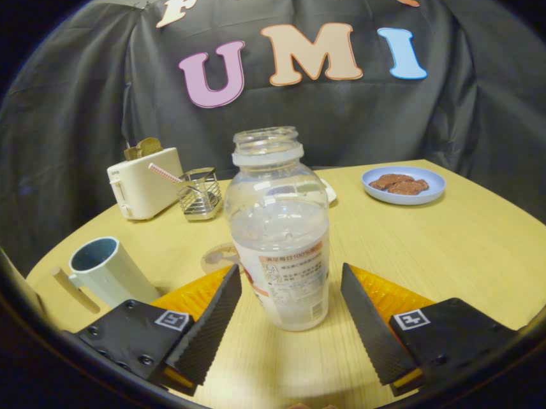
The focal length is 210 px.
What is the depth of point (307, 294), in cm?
12.2
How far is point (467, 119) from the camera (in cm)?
58.0
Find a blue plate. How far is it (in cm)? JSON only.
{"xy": [419, 174], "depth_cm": 43.9}
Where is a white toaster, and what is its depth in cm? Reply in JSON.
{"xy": [144, 191], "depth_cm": 39.4}
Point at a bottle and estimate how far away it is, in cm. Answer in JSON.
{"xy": [275, 194], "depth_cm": 10.6}
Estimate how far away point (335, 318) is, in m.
0.157
